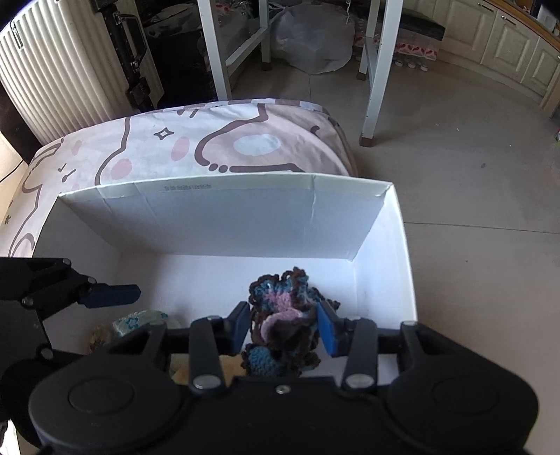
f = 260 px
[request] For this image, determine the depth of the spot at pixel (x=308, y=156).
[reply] 34.0 cm
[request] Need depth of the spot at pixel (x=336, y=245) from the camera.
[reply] 21.7 cm
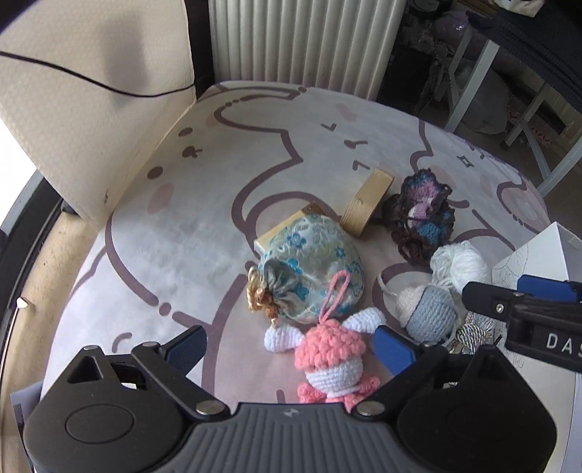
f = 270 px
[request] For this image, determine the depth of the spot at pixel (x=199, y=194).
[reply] 27.8 cm
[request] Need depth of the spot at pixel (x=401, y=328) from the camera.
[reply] 23.1 cm
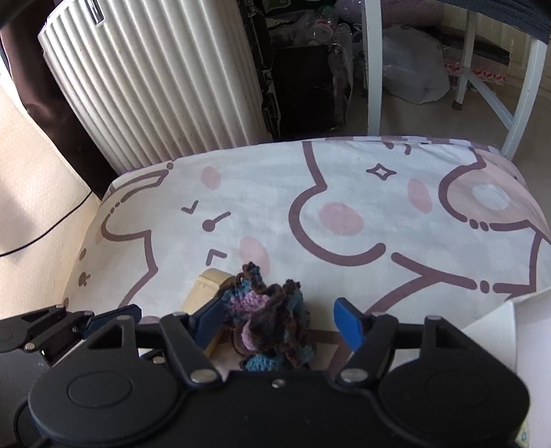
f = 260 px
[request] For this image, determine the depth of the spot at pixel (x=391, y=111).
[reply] 72.9 cm
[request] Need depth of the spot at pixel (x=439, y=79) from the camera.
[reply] 64.5 cm
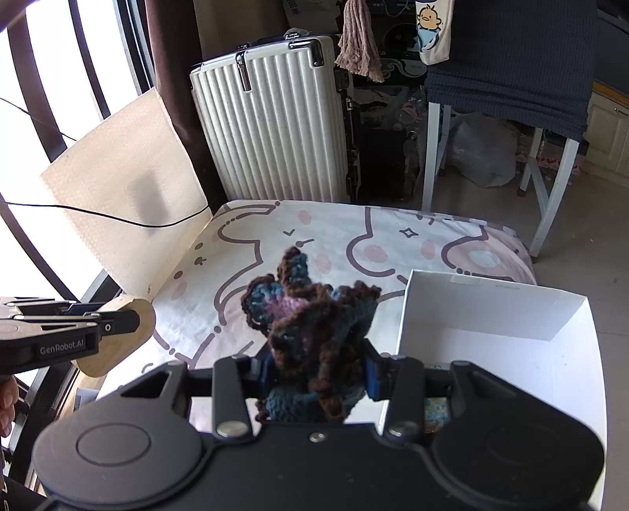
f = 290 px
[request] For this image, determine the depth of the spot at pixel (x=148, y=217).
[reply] 49.9 cm
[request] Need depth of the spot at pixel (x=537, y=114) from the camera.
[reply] 42.6 cm
